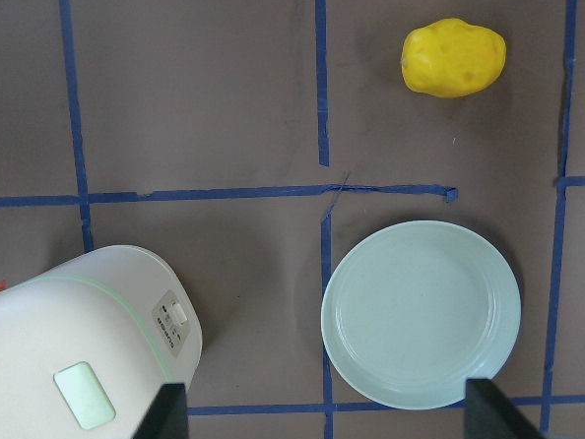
The small switch seen at [177, 313] has a depth from the camera of 392 mm.
Compared with the surface at [141, 390], the surface at [166, 102] is farther from the lens by 142 mm.
Straight-line distance, the surface at [447, 236] to the small switch seen at [177, 313]: 262 mm.
Relative to the camera, the surface at [164, 284] sits at a depth of 404 mm.
The surface at [524, 264] has a depth from the camera of 466 mm.
Measured from the camera, the surface at [83, 66] is 439 mm away.
The camera is separated from the surface at [447, 236] by 445 mm.
